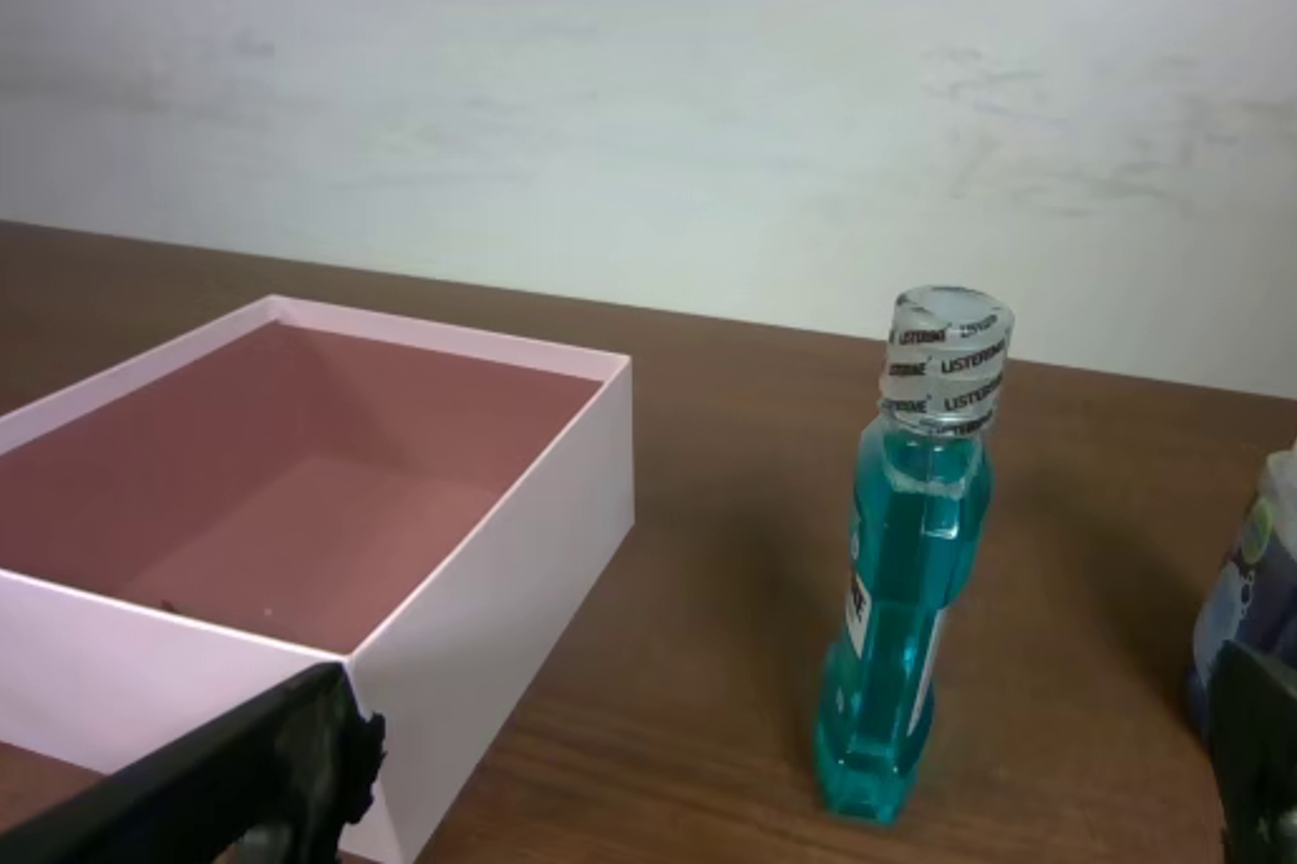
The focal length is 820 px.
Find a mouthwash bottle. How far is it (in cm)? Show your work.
Location: (923, 484)
Edges: (848, 544), (970, 563)
Apparent size = sqrt((970 - 848)^2 + (563 - 544)^2) = 123 px
Actual size ≈ 3.3 cm
Depth = focal length * actual size / apparent size = 820 * 3.3 / 123 = 22.0 cm
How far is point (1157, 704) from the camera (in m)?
0.328
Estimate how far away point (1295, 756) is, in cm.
7.5
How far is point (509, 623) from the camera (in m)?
0.291
